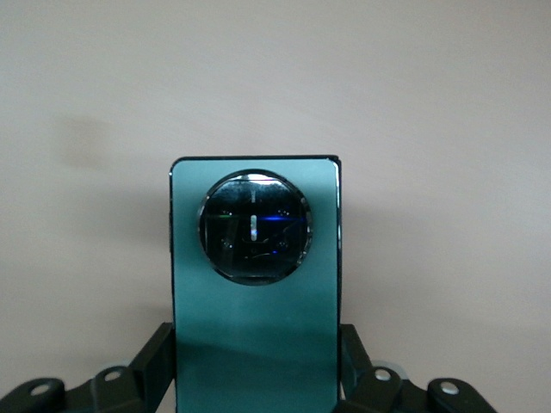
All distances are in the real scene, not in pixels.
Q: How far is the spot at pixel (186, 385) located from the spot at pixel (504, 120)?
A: 233 mm
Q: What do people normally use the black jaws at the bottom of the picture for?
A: They are used for gripping and holding objects.
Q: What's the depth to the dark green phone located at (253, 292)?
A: 133 mm
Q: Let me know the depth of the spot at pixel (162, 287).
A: 209 mm
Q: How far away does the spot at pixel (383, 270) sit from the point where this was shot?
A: 216 mm
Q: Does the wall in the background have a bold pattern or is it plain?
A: Plain, with faint smudges
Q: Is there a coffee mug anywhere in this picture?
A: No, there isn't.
